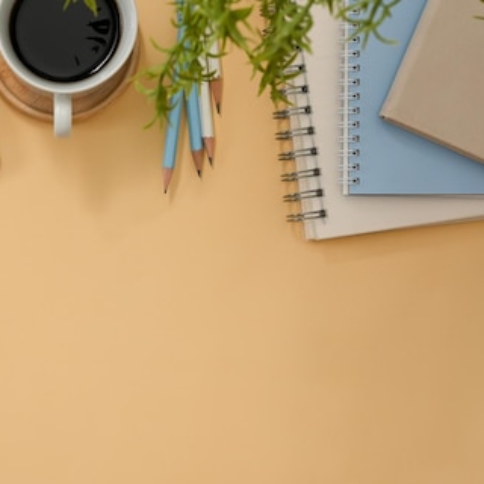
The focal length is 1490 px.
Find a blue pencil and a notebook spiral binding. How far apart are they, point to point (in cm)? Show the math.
Blue pencil: pixel (171, 138), depth ≈ 90.4 cm
Notebook spiral binding: pixel (298, 147), depth ≈ 91.4 cm
Offset in the image plane ≈ 7.9 cm
Depth offset = 91.4 - 90.4 = 1.0 cm
Distance = √(offset in the image plane² + depth offset²) = √(7.9² + 1.0²) = 8.0 cm
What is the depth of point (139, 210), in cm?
92.3
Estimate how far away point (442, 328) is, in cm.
94.1
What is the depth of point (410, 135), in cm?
90.1
